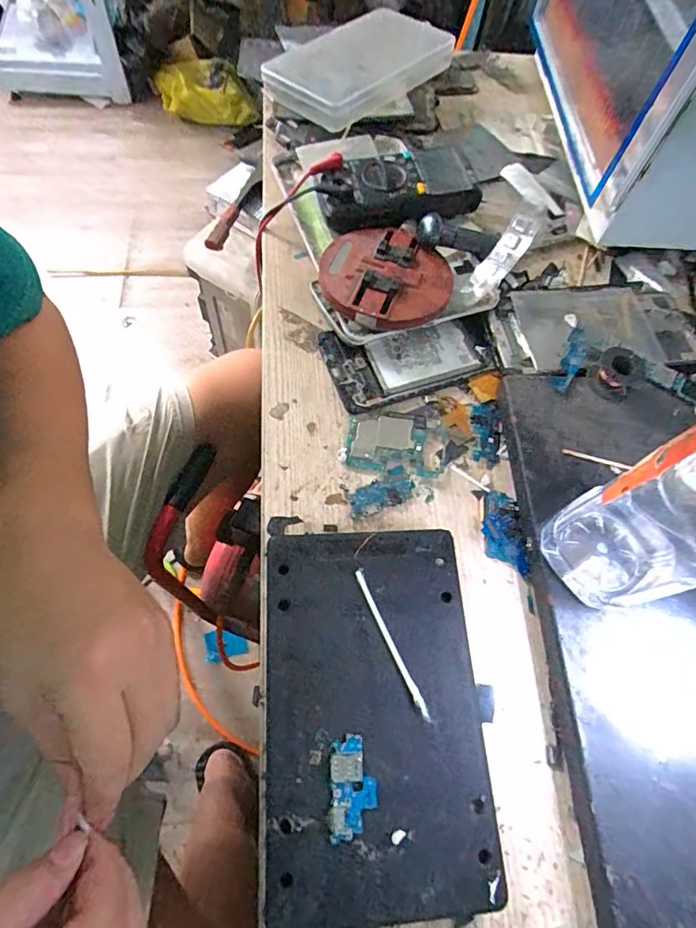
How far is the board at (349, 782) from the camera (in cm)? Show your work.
Edges: (355, 734), (351, 841)
Physical size parallel to the image plane ≈ 5.1 cm
Size in the image = √((355 - 351)² + (841 - 734)²) = 107 px
Focal length ≈ 490 px
Depth = focal length × physical size / size in the image = 490 × 5.1 / 107 = 23.4 cm
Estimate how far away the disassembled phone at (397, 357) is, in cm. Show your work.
Edges: (330, 376), (489, 338)
Physical size parallel to the image plane ≈ 11.9 cm
Size in the image = √((489 - 330)² + (376 - 338)²) = 163 px
Depth = focal length × physical size / size in the image = 490 × 11.9 / 163 = 35.8 cm
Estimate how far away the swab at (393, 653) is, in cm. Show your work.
Edges: (355, 569), (429, 722)
Physical size parallel to the image plane ≈ 9.1 cm
Size in the image = √((429 - 355)² + (722 - 569)²) = 170 px
Depth = focal length × physical size / size in the image = 490 × 9.1 / 170 = 26.2 cm
